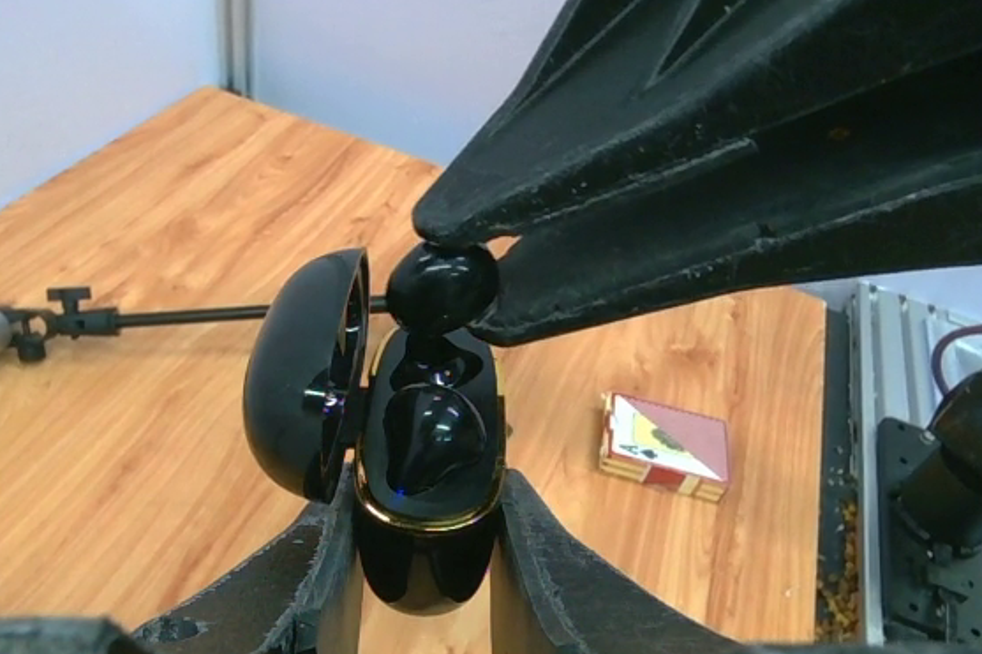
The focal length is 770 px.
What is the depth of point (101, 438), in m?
0.502
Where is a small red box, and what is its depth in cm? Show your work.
Position in the image: (665, 450)
Edges: (603, 431), (729, 464)
Apparent size = sqrt((729 - 603)**2 + (464 - 431)**2) = 130 px
True size ~ 9.4 cm
Distance = focal length * true size / apparent size = 770 * 9.4 / 130 = 55.7 cm
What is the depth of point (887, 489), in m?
0.570
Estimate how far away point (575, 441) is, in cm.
56.7
